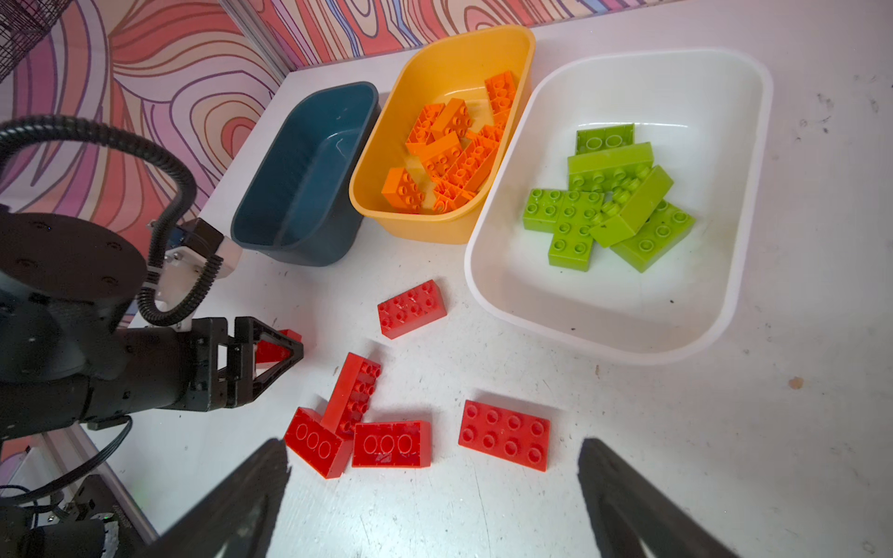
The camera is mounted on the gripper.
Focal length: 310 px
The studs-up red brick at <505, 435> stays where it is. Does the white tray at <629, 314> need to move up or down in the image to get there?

Down

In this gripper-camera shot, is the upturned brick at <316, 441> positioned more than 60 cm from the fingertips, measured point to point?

No

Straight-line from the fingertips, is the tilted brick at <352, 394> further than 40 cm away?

No

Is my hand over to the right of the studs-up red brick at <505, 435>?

No

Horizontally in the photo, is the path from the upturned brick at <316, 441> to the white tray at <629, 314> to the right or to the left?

Right

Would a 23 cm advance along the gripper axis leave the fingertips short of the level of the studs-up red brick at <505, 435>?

No

